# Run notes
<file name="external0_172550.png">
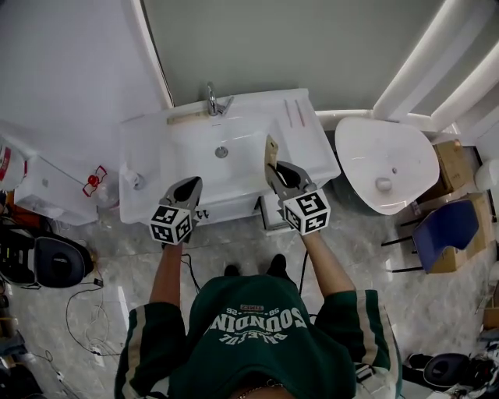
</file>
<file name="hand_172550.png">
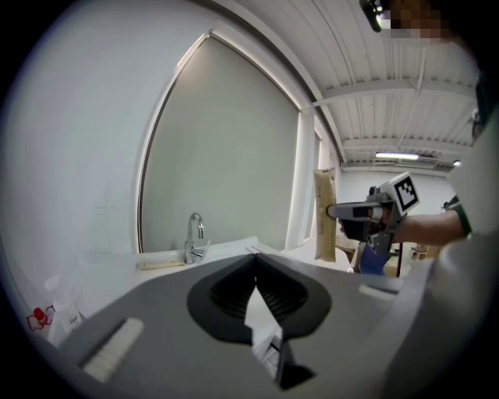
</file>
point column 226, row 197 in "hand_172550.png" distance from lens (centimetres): 83.3
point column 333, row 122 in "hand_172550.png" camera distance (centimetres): 174.7
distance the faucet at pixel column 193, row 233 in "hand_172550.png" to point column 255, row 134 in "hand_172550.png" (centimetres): 91.4
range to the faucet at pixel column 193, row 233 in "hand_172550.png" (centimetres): 48.1
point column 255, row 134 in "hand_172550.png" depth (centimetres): 96.7
